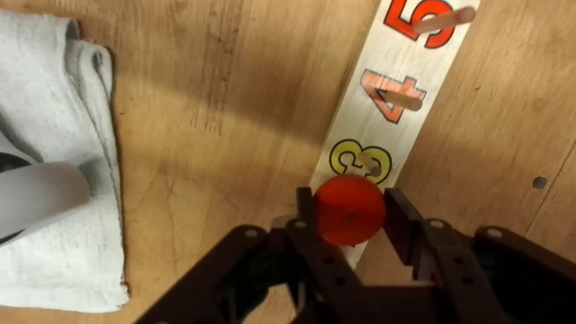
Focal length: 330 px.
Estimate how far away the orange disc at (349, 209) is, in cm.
16.5
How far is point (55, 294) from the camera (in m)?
0.25
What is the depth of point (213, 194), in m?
0.23
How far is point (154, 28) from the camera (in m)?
0.20
